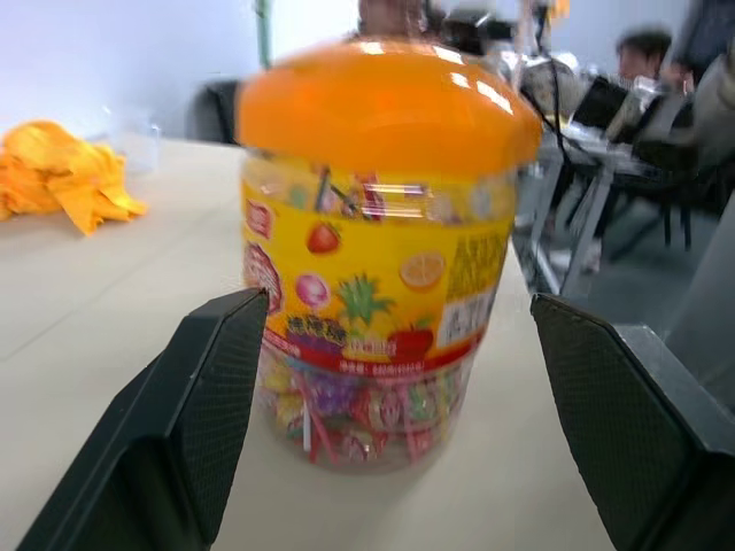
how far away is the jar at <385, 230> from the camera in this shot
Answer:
15.0 cm or so.
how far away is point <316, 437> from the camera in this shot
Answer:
21.1 cm or so.
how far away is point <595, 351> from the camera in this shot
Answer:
7.7 cm or so.
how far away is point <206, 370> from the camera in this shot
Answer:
6.6 cm or so.
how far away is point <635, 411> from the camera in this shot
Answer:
6.6 cm or so.
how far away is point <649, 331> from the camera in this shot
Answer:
7.4 cm or so.
